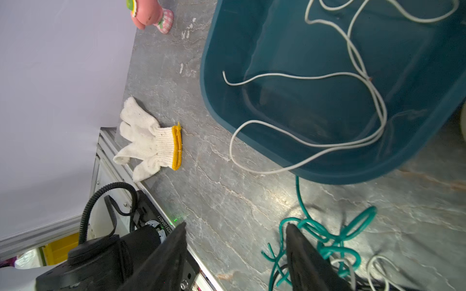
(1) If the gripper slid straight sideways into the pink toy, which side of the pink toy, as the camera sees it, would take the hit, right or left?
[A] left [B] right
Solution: [B]
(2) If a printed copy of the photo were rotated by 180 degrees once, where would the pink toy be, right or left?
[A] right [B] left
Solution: [A]
